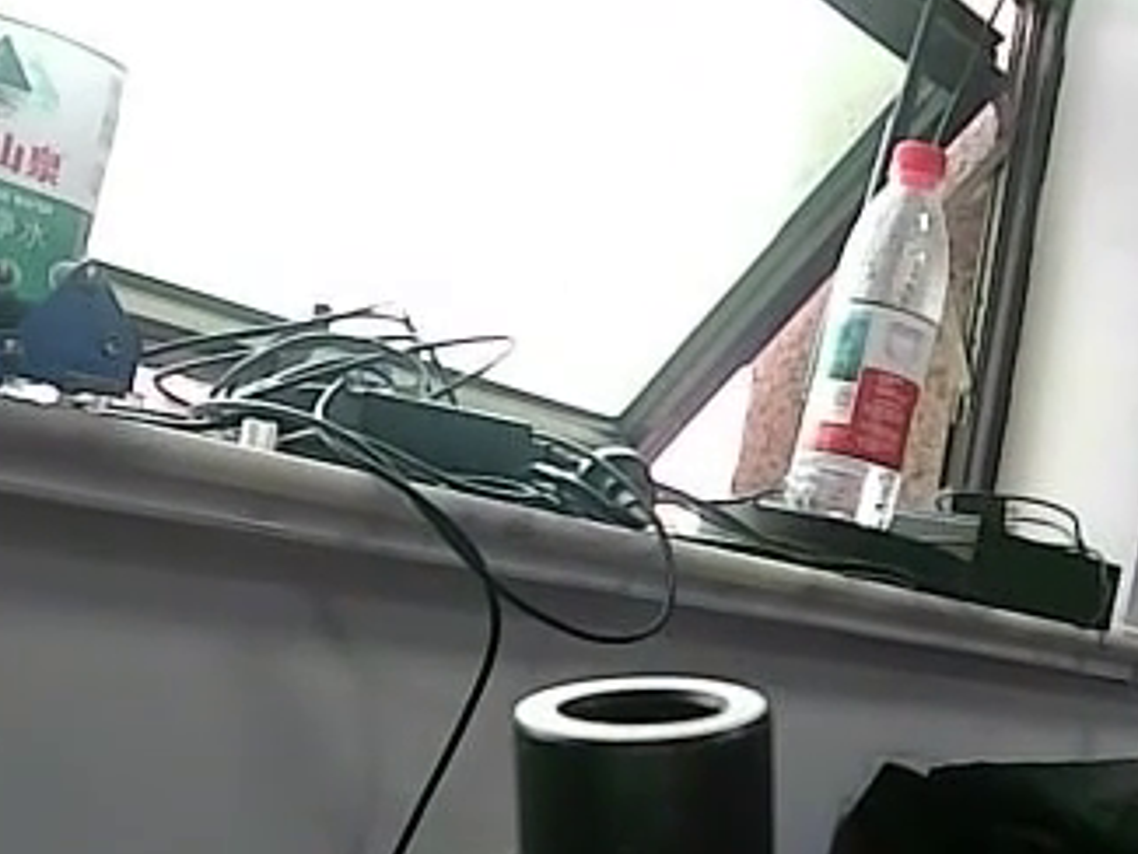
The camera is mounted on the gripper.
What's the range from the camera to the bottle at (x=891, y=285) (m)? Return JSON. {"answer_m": 0.960}
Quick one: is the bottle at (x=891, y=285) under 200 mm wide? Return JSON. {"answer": true}
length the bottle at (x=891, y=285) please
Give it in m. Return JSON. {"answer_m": 0.238}
